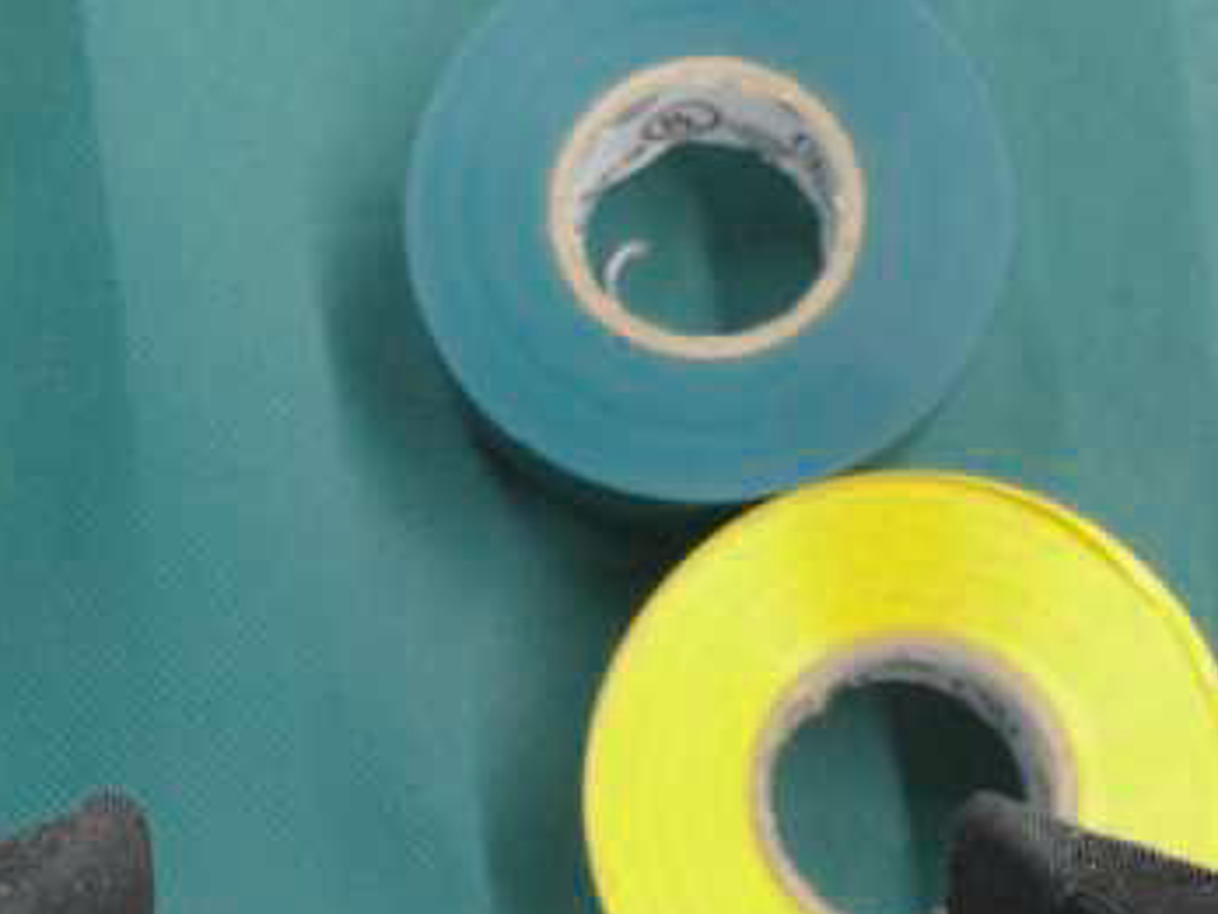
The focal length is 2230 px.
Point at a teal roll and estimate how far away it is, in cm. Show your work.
Location: (778, 50)
Endpoints: (407, 224), (1013, 224)
Size in the image = 1013 - 407 = 606 px
Actual size ≈ 7.1 cm
Depth = focal length · actual size / size in the image = 2230 · 7.1 / 606 = 26.1 cm
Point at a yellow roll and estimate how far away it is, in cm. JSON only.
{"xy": [957, 583], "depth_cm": 25.1}
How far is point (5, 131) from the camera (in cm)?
28.4
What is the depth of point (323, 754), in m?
0.272
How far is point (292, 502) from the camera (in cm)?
27.6
